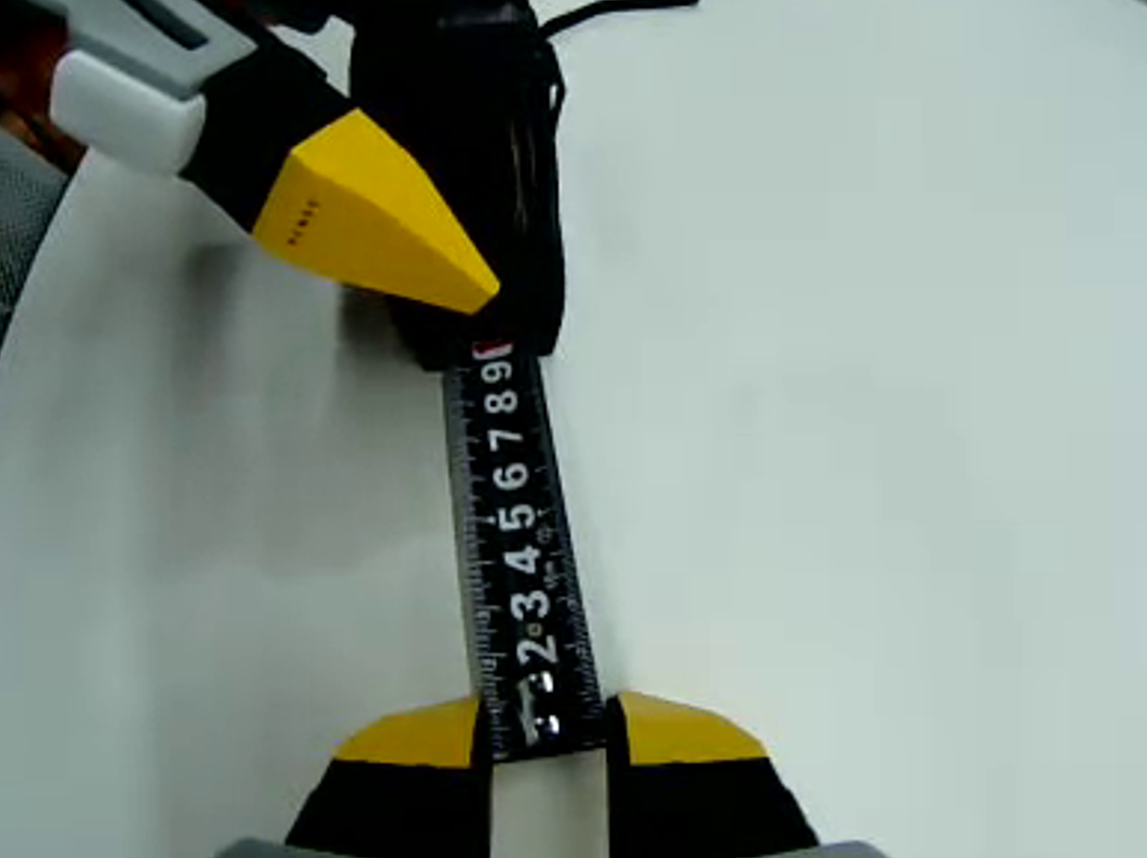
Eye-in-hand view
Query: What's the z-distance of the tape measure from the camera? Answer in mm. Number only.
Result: 119
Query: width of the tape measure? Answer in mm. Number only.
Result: 23
